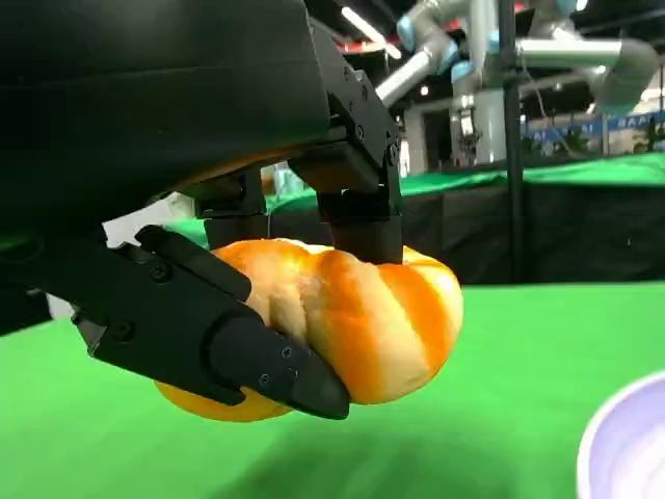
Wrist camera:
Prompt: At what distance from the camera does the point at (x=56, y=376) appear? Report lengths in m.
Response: 0.328 m.

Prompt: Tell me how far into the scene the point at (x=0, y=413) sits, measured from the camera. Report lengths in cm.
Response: 27.2 cm.

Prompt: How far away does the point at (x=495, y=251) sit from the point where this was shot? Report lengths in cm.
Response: 71.1 cm.

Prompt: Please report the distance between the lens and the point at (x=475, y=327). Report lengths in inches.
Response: 11.5 in.

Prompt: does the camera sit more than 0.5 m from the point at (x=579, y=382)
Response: No.

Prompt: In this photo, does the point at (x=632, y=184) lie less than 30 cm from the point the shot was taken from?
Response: No.

